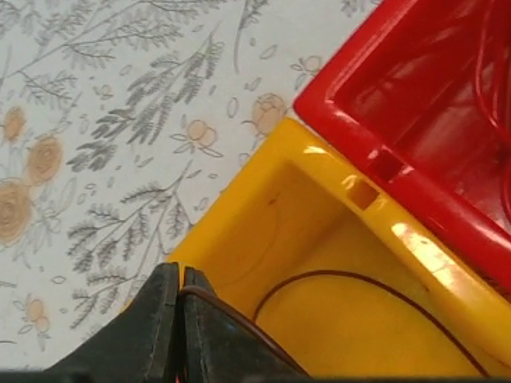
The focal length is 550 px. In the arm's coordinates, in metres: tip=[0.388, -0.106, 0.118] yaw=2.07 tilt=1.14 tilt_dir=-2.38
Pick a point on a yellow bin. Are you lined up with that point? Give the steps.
Yellow bin: pixel (298, 212)
Spot straight below the gripper: (297, 295)
Error right in the image ≈ 0.015 m
Error up in the image ≈ 0.028 m
Image right, in the arm's axes = (cos(yaw), sin(yaw)) = (cos(2.07), sin(2.07)) = (-0.479, 0.878)
Image up, in the arm's axes = (-sin(yaw), cos(yaw)) = (-0.878, -0.479)
Move = error right × image right + error up × image up = 0.015 × (-0.479, 0.878) + 0.028 × (-0.878, -0.479) = (-0.032, 0.000) m
New position = tip + move = (0.388, -0.106) + (-0.032, 0.000) = (0.356, -0.106) m
Distance to move = √((-0.032)² + 0.000²) = 0.032 m
Lined up (within 0.02 m)? 0.032 ≥ 0.02, so no
